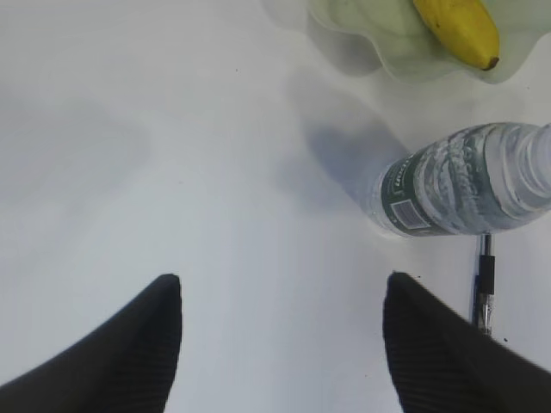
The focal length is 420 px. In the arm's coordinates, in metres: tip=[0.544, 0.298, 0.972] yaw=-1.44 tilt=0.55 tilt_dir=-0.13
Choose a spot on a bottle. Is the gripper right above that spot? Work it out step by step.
Bottle: at (480, 181)
Where the gripper would land: (236, 278)
Offset right in the image ≈ 0.109 m
Offset up in the image ≈ 0.052 m
Image right, in the arm's axes = (cos(yaw), sin(yaw)) = (cos(-1.44), sin(-1.44)) = (0.130, -0.991)
Image up, in the arm's axes = (-sin(yaw), cos(yaw)) = (0.991, 0.130)
Move = offset right * image right + offset up * image up = 0.109 * (0.130, -0.991) + 0.052 * (0.991, 0.130) = (0.066, -0.101) m
New position = tip + move = (0.544, 0.298) + (0.066, -0.101) = (0.610, 0.197) m
Length of the move = sqrt(0.066^2 + (-0.101)^2) = 0.121 m
Lined up (within 0.02 m)? 0.121 >= 0.02, so no
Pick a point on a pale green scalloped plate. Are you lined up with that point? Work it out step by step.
Pale green scalloped plate: at (410, 52)
Where the gripper would land: (236, 278)
Offset right in the image ≈ 0.139 m
Offset up in the image ≈ 0.187 m
Image right, in the arm's axes = (cos(yaw), sin(yaw)) = (cos(-1.44), sin(-1.44)) = (0.130, -0.991)
Image up, in the arm's axes = (-sin(yaw), cos(yaw)) = (0.991, 0.130)
Move = offset right * image right + offset up * image up = 0.139 * (0.130, -0.991) + 0.187 * (0.991, 0.130) = (0.203, -0.113) m
New position = tip + move = (0.544, 0.298) + (0.203, -0.113) = (0.747, 0.185) m
Length of the move = sqrt(0.203^2 + (-0.113)^2) = 0.232 m
Lined up (within 0.02 m)? 0.232 >= 0.02, so no
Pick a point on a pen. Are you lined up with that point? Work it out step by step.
Pen: at (485, 280)
Where the gripper would land: (236, 278)
Offset right in the image ≈ 0.192 m
Offset up in the image ≈ 0.001 m
Image right, in the arm's axes = (cos(yaw), sin(yaw)) = (cos(-1.44), sin(-1.44)) = (0.130, -0.991)
Image up, in the arm's axes = (-sin(yaw), cos(yaw)) = (0.991, 0.130)
Move = offset right * image right + offset up * image up = 0.192 * (0.130, -0.991) + 0.001 * (0.991, 0.130) = (0.026, -0.190) m
New position = tip + move = (0.544, 0.298) + (0.026, -0.190) = (0.570, 0.108) m
Length of the move = sqrt(0.026^2 + (-0.190)^2) = 0.192 m
Lined up (within 0.02 m)? 0.192 >= 0.02, so no
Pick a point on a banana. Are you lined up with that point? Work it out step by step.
Banana: at (461, 23)
Where the gripper would land: (236, 278)
Offset right in the image ≈ 0.158 m
Offset up in the image ≈ 0.188 m
Image right, in the arm's axes = (cos(yaw), sin(yaw)) = (cos(-1.44), sin(-1.44)) = (0.130, -0.991)
Image up, in the arm's axes = (-sin(yaw), cos(yaw)) = (0.991, 0.130)
Move = offset right * image right + offset up * image up = 0.158 * (0.130, -0.991) + 0.188 * (0.991, 0.130) = (0.207, -0.132) m
New position = tip + move = (0.544, 0.298) + (0.207, -0.132) = (0.751, 0.166) m
Length of the move = sqrt(0.207^2 + (-0.132)^2) = 0.246 m
Lined up (within 0.02 m)? 0.246 >= 0.02, so no
